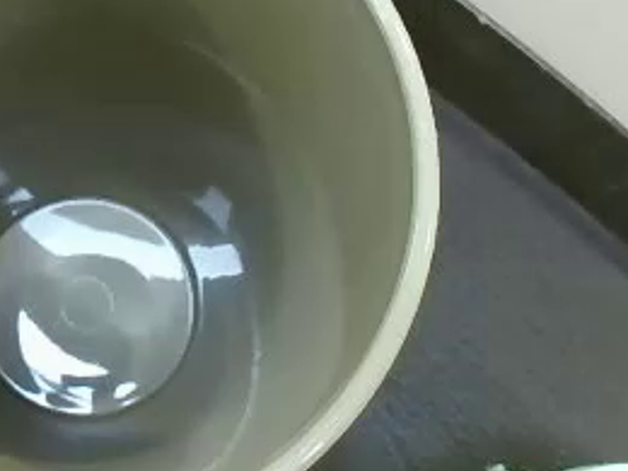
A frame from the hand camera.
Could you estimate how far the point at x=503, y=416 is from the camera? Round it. Roughly 27 cm.
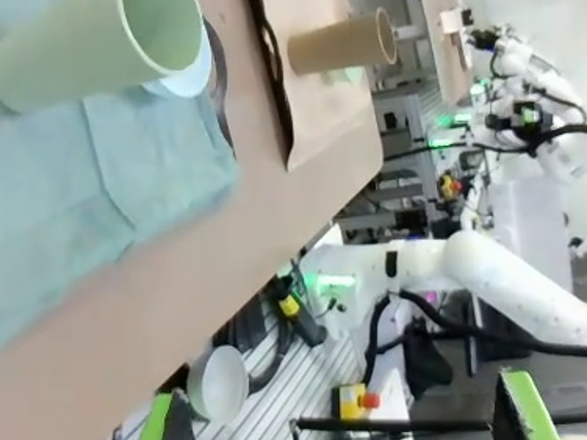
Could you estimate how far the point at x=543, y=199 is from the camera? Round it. Roughly 256 cm.
